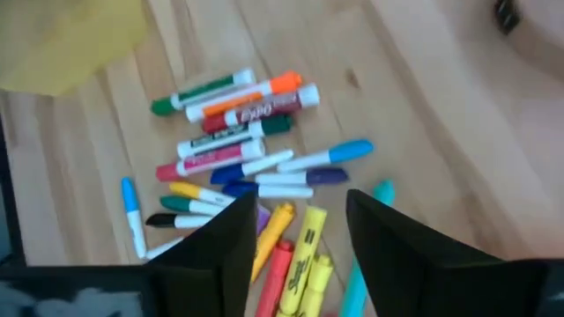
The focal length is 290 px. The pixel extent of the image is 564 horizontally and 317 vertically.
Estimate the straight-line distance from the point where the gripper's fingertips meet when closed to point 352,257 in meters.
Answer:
0.169

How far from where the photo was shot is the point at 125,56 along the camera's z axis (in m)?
0.365

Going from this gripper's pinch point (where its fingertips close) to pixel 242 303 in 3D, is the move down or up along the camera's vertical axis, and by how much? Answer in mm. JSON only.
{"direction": "down", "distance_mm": 23}

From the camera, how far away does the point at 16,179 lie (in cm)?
39.1

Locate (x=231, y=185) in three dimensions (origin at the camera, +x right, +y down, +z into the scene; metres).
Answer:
(-0.049, 0.026, 0.284)

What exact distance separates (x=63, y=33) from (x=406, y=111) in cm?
37.4

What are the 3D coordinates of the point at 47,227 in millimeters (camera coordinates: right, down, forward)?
(-299, 88, 362)

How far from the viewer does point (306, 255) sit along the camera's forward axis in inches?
10.22

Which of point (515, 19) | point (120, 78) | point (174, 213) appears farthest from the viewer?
point (120, 78)

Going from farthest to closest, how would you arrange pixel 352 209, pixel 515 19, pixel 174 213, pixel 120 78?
1. pixel 120 78
2. pixel 174 213
3. pixel 515 19
4. pixel 352 209

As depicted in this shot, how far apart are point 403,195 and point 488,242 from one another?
7.2 cm

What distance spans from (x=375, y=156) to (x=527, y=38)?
0.144 m

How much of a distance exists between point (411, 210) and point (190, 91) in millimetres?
246

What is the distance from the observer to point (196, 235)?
0.071 meters

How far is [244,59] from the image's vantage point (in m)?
0.313

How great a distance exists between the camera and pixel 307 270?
0.856 feet

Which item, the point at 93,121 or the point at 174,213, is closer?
the point at 174,213

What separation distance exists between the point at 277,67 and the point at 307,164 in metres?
0.110

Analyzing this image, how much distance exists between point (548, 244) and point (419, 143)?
0.118m

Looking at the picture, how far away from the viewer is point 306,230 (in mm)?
261

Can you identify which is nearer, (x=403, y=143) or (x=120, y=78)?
(x=403, y=143)

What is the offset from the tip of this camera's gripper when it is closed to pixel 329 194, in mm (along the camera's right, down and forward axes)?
(34, 14, 158)

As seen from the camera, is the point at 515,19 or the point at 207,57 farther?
the point at 207,57

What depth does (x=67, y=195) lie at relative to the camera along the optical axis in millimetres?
360

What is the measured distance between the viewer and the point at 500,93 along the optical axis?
0.774ft

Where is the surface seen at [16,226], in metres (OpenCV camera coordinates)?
(-0.350, 0.089, 0.375)

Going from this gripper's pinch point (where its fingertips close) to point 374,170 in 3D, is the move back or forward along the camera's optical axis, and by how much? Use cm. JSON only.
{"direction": "forward", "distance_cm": 14.8}
